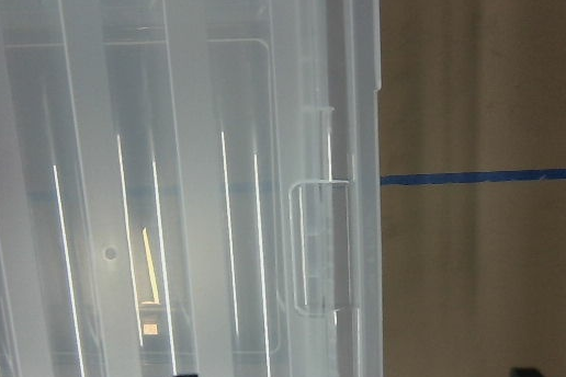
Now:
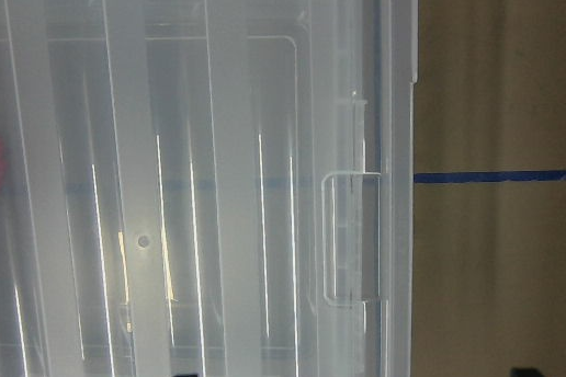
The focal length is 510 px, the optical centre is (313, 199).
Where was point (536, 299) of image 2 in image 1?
[518, 299]
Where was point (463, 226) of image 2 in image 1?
[442, 226]
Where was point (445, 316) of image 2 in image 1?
[427, 316]
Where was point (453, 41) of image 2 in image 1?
[429, 40]
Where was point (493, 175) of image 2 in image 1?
[471, 175]
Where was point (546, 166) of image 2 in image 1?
[525, 165]
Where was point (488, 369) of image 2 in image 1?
[470, 369]
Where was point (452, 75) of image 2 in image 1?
[428, 75]
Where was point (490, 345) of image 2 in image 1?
[472, 345]
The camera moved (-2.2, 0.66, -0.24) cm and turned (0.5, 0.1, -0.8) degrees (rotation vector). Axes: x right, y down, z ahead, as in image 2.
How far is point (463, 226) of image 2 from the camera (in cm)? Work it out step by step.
In image 1: (442, 226)
Lens distortion: small
Corrected for the turn = (442, 226) rotated by (-0.5, -0.1, 0.8) degrees = (441, 232)
Parallax in x = 441 - 463 = -22 px
Pixels from centre = 441 - 313 = 128 px
Depth = (focal length * move right - pixels from centre * move ahead) / parallax = (510 * (-2.2) - 128 * (-0.24)) / (-22) = (-1122 - (-30.72)) / (-22) = -1091.28 / (-22) = 49.6 cm
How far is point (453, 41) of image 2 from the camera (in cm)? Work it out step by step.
In image 1: (429, 40)
Lens distortion: small
Corrected for the turn = (429, 40) rotated by (-0.5, -0.1, 0.8) degrees = (430, 47)
Parallax in x = 430 - 453 = -23 px
Pixels from centre = 430 - 313 = 117 px
Depth = (focal length * move right - pixels from centre * move ahead) / parallax = (510 * (-2.2) - 117 * (-0.24)) / (-23) = (-1122 - (-28.08)) / (-23) = -1093.92 / (-23) = 47.6 cm
